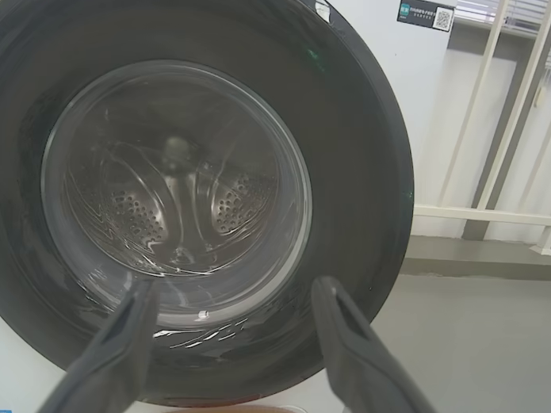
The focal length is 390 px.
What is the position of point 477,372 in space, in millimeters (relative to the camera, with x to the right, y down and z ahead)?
(528, 435, 998)

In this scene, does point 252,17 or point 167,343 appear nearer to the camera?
point 252,17

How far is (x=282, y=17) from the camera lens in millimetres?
357

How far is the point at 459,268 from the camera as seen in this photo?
1.593 meters

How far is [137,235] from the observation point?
512mm

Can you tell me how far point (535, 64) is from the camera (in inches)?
61.96

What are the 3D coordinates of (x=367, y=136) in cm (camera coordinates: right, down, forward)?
(8.9, -6.5, 39.2)

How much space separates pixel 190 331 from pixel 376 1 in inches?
17.26

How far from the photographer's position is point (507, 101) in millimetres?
1688

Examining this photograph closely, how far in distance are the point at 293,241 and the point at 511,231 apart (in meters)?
1.788

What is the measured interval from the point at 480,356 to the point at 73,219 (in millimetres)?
1098

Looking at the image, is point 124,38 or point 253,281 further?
point 253,281

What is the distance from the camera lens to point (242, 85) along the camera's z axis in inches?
16.32

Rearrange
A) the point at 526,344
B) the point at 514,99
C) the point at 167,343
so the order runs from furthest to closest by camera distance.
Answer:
the point at 514,99
the point at 526,344
the point at 167,343

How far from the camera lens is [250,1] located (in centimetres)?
35.0

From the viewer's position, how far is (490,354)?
1088 mm

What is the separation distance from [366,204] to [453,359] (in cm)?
84.1

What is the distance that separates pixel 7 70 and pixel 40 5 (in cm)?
6.9

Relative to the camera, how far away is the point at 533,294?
5.005ft

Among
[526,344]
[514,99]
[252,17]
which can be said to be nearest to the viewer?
[252,17]

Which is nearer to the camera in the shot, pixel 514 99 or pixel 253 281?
pixel 253 281

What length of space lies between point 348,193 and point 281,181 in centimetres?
9.2

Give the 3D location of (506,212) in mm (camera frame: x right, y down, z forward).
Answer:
(1010, 33, 1782)
